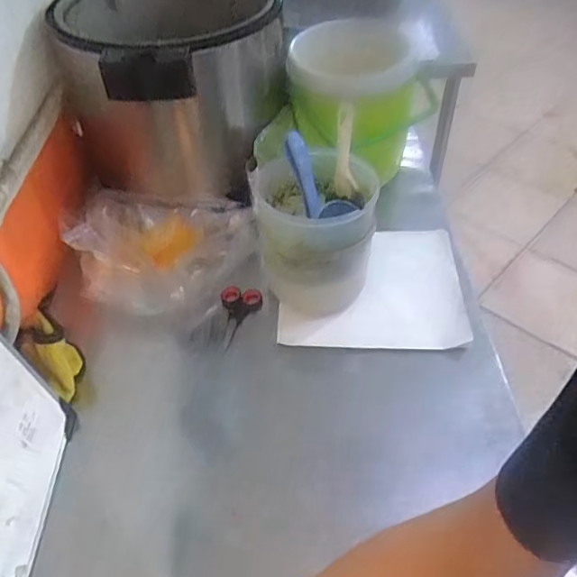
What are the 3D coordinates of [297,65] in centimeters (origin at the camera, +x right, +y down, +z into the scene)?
(1.7, -39.8, 96.9)

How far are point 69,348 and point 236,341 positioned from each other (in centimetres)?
23.7

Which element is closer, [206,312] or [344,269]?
[344,269]

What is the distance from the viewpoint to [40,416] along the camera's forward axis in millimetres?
643

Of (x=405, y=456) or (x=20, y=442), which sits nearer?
(x=20, y=442)

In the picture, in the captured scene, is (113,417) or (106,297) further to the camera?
(106,297)

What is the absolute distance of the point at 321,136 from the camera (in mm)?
1011

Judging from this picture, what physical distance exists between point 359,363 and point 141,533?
1.155 feet

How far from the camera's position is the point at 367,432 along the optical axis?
72.7 centimetres

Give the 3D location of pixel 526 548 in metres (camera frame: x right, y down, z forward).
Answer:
(0.144, 0.157, 0.328)

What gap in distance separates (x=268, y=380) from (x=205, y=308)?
0.533 ft

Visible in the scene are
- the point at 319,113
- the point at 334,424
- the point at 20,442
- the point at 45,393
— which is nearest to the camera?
the point at 20,442

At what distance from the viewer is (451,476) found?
686 mm

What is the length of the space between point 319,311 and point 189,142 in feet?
1.191

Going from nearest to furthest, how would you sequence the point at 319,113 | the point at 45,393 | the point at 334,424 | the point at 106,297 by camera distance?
the point at 45,393 < the point at 334,424 < the point at 106,297 < the point at 319,113

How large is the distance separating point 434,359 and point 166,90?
1.838ft

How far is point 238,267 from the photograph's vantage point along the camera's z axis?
0.849 m

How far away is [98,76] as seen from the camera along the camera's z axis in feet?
2.524

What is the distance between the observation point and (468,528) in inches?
13.48

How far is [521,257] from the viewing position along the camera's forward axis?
2201mm

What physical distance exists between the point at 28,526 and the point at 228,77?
715 millimetres

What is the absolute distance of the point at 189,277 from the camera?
2.741 feet

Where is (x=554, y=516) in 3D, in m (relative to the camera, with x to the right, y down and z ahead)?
(0.160, 0.137, 0.327)
